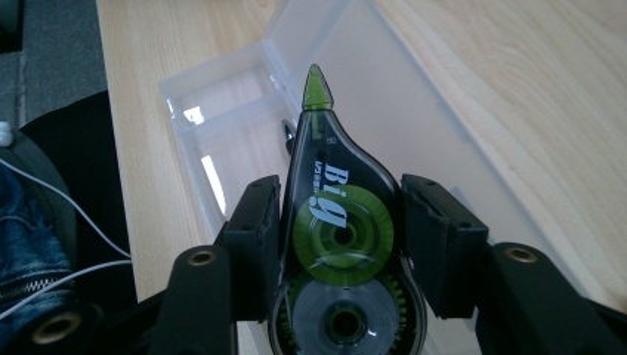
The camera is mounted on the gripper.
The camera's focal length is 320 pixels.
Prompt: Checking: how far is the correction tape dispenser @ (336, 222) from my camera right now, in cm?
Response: Approximately 9.2cm.

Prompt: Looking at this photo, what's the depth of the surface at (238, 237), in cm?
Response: Depth: 7.1cm.

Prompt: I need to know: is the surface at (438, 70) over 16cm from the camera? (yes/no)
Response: yes

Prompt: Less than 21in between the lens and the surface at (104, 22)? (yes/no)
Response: yes

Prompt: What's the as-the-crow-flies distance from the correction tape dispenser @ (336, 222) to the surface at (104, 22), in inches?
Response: 10.4in or so.

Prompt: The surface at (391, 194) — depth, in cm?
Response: Maybe 9.4cm.

